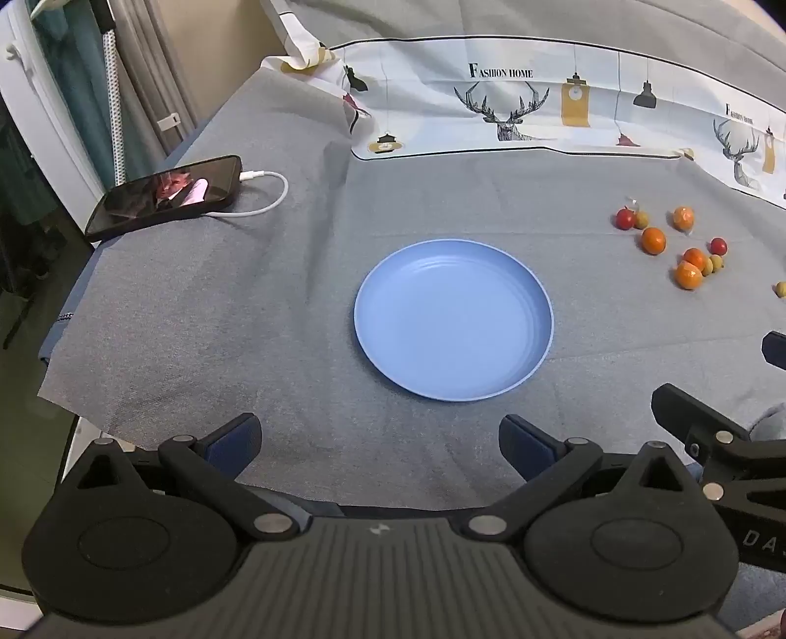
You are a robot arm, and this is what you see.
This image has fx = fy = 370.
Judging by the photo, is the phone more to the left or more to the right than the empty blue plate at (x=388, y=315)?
left
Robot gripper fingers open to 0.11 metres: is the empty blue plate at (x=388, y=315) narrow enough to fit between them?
nope
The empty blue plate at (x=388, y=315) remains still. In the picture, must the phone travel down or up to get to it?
down
